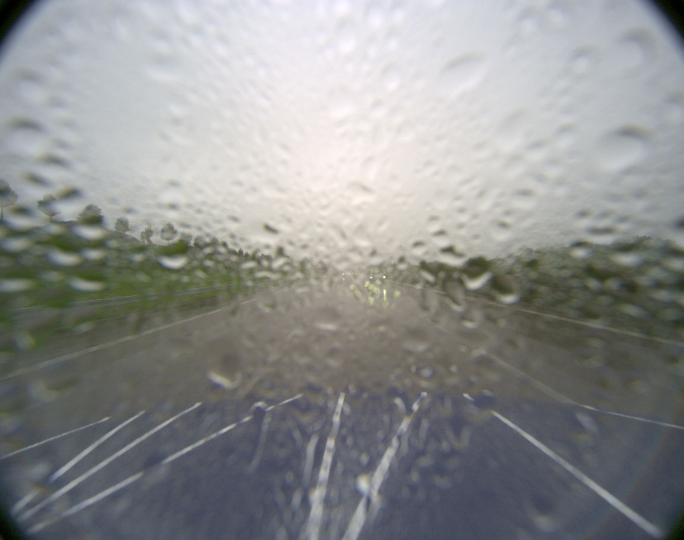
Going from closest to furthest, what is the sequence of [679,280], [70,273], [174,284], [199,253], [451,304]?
1. [679,280]
2. [451,304]
3. [174,284]
4. [70,273]
5. [199,253]

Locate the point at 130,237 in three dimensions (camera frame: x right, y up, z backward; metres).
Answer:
(-46.48, 7.71, -52.49)

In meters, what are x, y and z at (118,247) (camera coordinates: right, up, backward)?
(-34.82, 3.86, -37.19)

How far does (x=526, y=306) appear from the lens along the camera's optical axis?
9.44 metres

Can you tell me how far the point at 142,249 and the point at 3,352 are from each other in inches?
1743

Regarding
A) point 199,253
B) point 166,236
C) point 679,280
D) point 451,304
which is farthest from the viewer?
point 199,253

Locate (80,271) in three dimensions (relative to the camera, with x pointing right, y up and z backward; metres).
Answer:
(-27.14, 0.13, -24.85)

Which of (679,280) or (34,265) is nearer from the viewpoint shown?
(679,280)

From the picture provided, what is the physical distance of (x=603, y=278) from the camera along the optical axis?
7.36m

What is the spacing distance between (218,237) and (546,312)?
75382 millimetres

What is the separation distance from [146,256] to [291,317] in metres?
40.4

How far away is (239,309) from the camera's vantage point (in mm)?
10931

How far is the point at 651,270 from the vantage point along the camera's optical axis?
7.58m

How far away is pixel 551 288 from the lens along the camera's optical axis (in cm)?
928

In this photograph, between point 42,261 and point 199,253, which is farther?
point 199,253

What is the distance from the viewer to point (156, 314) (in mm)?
10294

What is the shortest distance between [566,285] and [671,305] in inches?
116

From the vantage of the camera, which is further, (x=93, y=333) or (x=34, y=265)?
(x=34, y=265)

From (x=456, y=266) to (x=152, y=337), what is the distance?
56.3 ft

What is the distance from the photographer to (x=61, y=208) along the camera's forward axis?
3447 cm

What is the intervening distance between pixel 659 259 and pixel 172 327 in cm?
1426

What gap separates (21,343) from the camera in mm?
5998

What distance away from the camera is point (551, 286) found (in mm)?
9458
